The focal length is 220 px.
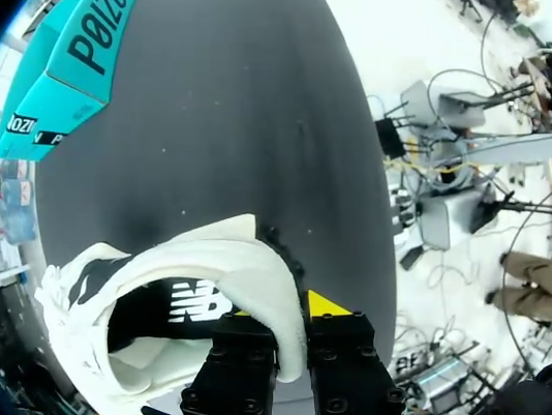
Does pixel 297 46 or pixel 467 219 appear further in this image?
pixel 467 219

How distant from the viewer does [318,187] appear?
0.264m

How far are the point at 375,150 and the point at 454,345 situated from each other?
76.37 inches

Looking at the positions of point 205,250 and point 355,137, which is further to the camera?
point 355,137

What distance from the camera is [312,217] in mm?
266

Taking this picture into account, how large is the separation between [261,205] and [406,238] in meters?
0.903

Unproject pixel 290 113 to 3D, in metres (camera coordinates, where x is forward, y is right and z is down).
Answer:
(0.260, 0.017, -0.120)

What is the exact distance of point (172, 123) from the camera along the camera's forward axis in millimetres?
260

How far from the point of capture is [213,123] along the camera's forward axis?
26.0cm

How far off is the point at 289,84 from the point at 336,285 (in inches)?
10.82

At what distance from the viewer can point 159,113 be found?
0.260 meters

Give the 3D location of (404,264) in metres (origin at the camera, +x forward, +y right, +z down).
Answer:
(1.019, 0.700, 0.312)

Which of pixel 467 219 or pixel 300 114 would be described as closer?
pixel 300 114

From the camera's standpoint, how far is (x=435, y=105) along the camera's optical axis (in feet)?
2.166

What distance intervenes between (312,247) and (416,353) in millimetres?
1556

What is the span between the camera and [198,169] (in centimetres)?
26.3

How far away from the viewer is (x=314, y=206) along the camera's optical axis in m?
0.265

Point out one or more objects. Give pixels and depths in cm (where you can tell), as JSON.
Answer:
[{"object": "black insole", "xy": [164, 310]}, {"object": "white low-top shoe", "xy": [171, 269], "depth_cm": 8.9}]
